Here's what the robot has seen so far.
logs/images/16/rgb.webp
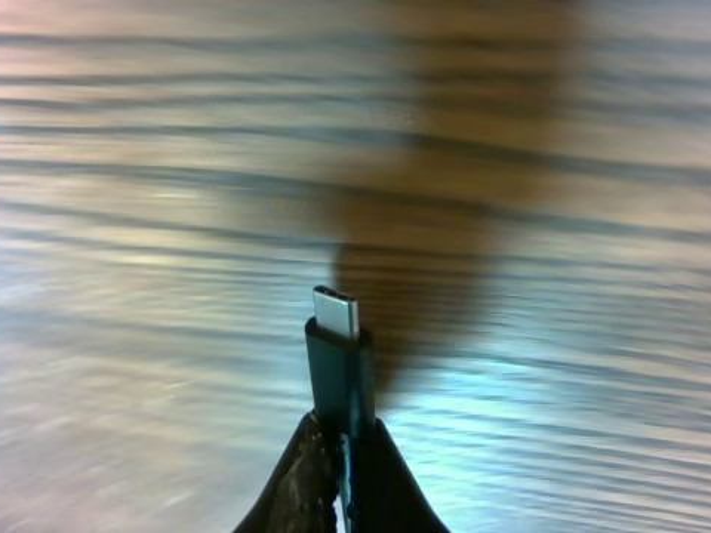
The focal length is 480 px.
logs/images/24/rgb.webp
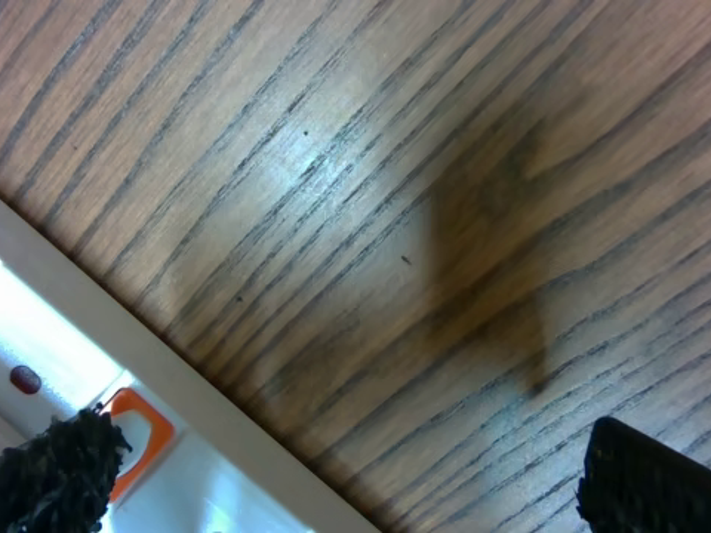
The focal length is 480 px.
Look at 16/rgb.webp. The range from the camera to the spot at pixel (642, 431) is 9.6 cm.
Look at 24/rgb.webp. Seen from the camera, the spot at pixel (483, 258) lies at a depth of 10.7 cm.
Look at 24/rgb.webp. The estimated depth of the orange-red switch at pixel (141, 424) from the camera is 10.1 cm.
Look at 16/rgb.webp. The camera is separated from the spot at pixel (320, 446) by 7.6 cm.
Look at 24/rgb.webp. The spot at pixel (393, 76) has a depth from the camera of 10.0 cm.
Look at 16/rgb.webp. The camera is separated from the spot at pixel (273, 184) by 8.3 cm.
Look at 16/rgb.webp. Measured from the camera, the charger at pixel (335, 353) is 8.4 cm away.
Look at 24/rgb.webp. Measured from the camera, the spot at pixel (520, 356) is 11.0 cm away.
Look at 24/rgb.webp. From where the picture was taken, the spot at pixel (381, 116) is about 10.2 cm away.
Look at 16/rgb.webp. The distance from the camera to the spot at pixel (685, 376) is 8.8 cm.
